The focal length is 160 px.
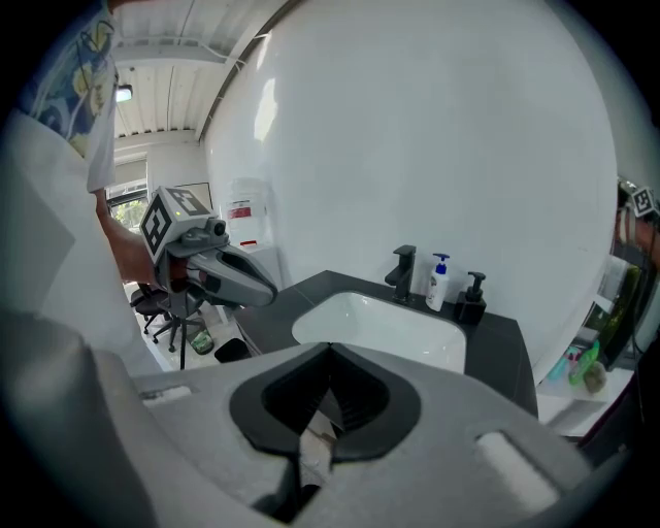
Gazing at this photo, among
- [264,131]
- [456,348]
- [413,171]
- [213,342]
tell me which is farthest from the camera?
[213,342]

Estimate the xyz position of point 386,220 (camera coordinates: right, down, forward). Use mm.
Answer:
(193, -156, 522)

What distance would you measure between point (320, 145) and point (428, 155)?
17.82 inches

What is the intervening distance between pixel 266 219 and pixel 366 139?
2.613 ft

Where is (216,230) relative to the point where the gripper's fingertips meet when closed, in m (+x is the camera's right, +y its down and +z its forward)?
(-0.145, -0.098, 0.070)

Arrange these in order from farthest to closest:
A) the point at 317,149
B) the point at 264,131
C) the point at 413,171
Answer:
the point at 264,131
the point at 317,149
the point at 413,171

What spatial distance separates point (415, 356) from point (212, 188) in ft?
10.064

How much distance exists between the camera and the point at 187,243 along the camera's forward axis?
0.452 feet

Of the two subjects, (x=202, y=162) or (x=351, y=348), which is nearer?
(x=351, y=348)

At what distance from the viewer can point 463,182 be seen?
0.333 metres

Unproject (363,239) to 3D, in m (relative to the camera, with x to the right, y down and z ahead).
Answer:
(0.127, -0.097, 0.604)

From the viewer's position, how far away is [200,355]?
106.7 centimetres

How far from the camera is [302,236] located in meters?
0.841

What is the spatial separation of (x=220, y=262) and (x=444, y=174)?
22.30 inches

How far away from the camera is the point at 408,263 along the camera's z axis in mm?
438

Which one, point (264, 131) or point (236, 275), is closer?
point (236, 275)

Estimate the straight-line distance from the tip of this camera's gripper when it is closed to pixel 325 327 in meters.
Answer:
0.388

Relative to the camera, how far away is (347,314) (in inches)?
21.68

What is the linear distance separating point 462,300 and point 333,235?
54.5cm

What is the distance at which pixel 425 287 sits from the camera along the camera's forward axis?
1.626 ft

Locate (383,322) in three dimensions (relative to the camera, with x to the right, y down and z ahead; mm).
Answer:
(176, 197, 498)

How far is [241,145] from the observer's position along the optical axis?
105.0cm

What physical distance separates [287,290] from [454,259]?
0.602 metres

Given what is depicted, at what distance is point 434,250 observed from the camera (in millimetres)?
446

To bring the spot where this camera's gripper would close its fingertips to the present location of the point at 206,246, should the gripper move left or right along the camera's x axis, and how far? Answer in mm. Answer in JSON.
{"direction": "left", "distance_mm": 149}

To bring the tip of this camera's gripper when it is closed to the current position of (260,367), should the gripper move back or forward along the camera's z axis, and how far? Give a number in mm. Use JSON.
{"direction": "back", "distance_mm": 41}

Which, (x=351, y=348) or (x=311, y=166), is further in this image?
(x=311, y=166)
